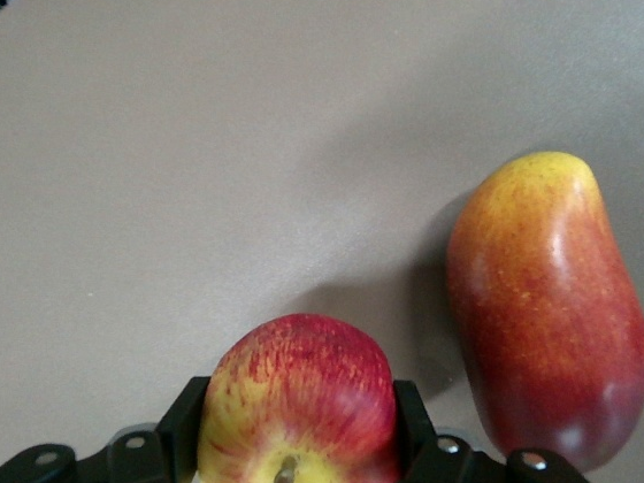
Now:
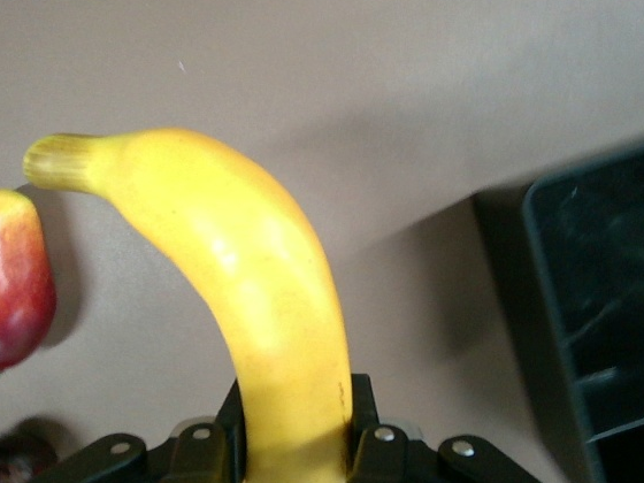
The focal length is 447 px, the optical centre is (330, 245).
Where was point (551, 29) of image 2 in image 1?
out of view
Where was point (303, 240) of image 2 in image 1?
moved
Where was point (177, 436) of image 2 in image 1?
on the gripper
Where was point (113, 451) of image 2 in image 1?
on the gripper
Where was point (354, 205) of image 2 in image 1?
out of view
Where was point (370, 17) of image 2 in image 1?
out of view
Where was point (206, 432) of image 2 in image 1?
on the gripper
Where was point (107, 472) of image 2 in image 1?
on the gripper
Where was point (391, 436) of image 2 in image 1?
on the gripper
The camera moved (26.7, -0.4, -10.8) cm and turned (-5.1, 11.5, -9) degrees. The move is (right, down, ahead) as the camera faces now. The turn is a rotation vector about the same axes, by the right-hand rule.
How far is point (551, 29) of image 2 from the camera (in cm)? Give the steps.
Same point in image 1: out of view, so can't triangulate
Depth ~ 31.4 cm
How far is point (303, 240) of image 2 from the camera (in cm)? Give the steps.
Same point in image 1: it moved, so can't triangulate
Depth ~ 12.7 cm
